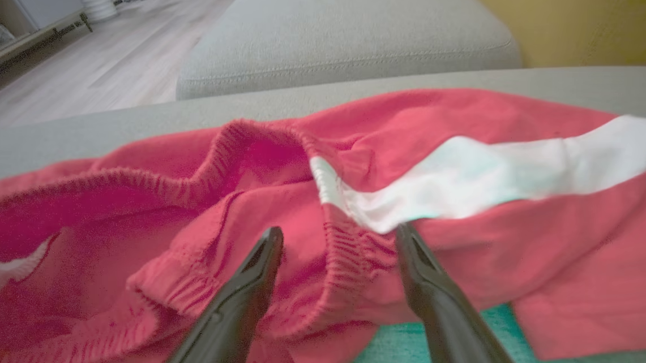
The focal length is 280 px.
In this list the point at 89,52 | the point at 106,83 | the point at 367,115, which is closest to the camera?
the point at 367,115

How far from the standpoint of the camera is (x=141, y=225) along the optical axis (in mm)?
154

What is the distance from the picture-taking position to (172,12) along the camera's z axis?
7.987 feet

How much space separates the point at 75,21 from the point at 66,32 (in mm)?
121

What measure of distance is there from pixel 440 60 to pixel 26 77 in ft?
8.222

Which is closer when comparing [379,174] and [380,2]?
[379,174]

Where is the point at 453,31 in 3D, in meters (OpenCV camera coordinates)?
(0.189, -0.216, 0.416)

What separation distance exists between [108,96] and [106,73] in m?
0.359

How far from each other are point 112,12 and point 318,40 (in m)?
3.184

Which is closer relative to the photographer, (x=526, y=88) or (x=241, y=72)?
(x=526, y=88)

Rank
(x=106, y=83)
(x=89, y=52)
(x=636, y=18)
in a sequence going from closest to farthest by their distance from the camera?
(x=636, y=18) < (x=106, y=83) < (x=89, y=52)

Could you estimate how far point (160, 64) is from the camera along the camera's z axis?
1553mm

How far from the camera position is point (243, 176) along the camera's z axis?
15.4 cm

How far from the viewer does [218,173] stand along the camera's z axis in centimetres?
14.9

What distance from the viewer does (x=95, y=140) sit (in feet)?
0.821

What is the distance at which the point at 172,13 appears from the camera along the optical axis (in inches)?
94.65

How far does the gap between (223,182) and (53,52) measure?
290.2 centimetres

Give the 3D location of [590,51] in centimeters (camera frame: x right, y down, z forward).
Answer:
(34.7, -17.1, 35.3)

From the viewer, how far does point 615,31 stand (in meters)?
0.327

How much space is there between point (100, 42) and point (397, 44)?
2506mm

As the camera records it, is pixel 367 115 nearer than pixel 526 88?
Yes

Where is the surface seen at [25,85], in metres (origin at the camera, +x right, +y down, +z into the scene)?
(-1.740, -0.565, 1.684)

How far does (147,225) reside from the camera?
0.154 meters
